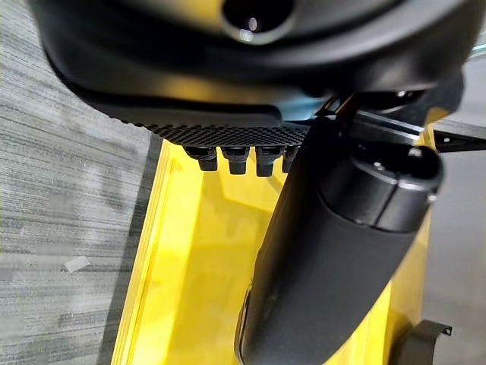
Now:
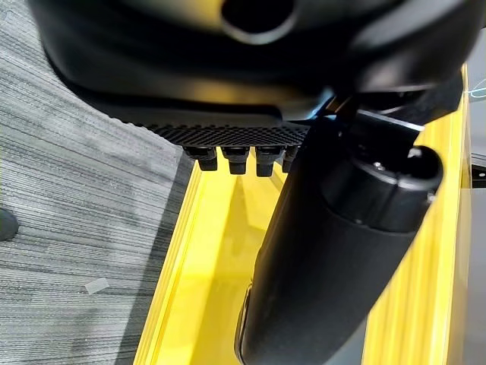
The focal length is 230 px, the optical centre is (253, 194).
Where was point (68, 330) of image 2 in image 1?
[53, 307]
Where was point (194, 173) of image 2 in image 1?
[164, 147]
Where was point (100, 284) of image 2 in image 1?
[80, 262]
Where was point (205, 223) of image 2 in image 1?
[179, 198]
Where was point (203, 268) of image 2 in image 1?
[180, 241]
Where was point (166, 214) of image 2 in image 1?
[142, 191]
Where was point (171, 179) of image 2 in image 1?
[144, 155]
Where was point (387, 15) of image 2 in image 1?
on the gripper
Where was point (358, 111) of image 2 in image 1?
on the gripper
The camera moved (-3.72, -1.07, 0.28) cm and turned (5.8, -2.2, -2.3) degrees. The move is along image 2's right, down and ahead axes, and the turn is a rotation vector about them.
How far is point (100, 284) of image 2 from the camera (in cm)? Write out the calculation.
In image 1: (80, 262)
Lens distortion: small
Without the rotation = (80, 262) rotated by (-5.8, 2.2, 2.3) degrees = (85, 279)
Shift in x = 85 - 100 = -15 px
Pixels from centre = 85 - 253 = -168 px
Depth = (focal length × move right - pixels from centre × move ahead) / shift = (230 × (-3.72) - (-168) × 0.28) / (-15) = (-855.6 - (-47.04)) / (-15) = -808.56 / (-15) = 53.9 cm
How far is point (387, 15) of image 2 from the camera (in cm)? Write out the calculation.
In image 1: it moves with the camera, so can't triangulate
Estimated depth ≈ 3.8 cm
